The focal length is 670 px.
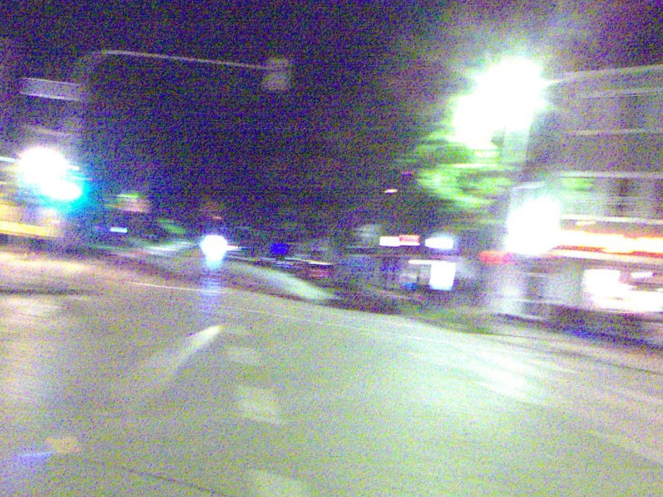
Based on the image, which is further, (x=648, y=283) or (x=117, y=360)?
(x=648, y=283)

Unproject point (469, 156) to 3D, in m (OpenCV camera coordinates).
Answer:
(5.04, -3.26, 25.03)

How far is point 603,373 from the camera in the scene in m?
16.6

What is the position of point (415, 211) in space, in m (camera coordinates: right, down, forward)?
(3.13, -1.32, 25.51)

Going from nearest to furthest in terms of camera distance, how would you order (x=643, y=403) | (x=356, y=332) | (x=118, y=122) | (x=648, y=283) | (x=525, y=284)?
(x=643, y=403) → (x=356, y=332) → (x=648, y=283) → (x=525, y=284) → (x=118, y=122)

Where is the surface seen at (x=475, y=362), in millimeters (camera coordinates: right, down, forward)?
(3104, 2393, 14628)

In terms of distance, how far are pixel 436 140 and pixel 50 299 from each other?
15776 millimetres

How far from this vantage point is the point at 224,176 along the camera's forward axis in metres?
79.2

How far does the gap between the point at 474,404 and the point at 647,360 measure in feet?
46.1

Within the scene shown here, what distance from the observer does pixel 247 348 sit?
1066 cm

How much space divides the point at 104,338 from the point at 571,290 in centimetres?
2387

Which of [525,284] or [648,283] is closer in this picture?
[648,283]

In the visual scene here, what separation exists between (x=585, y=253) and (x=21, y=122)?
33.0 m

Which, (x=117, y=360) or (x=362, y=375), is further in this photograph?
(x=362, y=375)

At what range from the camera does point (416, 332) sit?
67.6 ft

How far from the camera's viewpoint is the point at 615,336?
2792 cm

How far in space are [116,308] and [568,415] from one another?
29.5 ft

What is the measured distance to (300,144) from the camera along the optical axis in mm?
44130

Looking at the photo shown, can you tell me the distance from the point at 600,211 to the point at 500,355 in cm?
1183

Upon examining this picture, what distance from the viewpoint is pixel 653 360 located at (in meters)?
21.5

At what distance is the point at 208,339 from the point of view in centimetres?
1099

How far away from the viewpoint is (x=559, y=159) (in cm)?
2762

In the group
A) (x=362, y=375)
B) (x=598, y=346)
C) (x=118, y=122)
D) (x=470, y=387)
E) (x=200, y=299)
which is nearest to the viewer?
(x=362, y=375)
